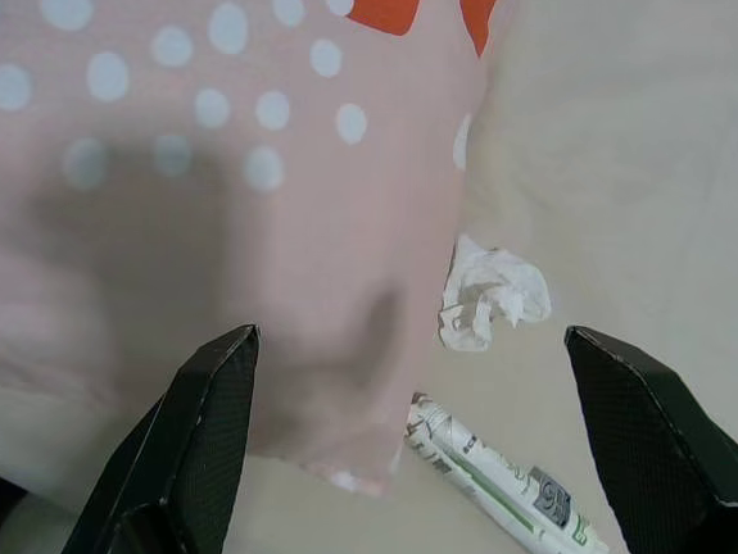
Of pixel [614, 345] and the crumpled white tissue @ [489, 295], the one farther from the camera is the crumpled white tissue @ [489, 295].
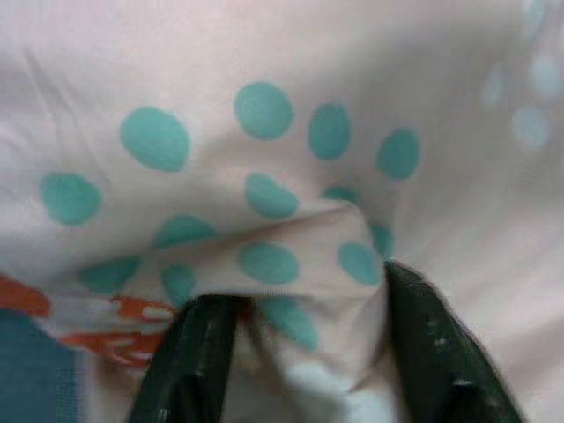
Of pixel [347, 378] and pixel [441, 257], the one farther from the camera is pixel [441, 257].
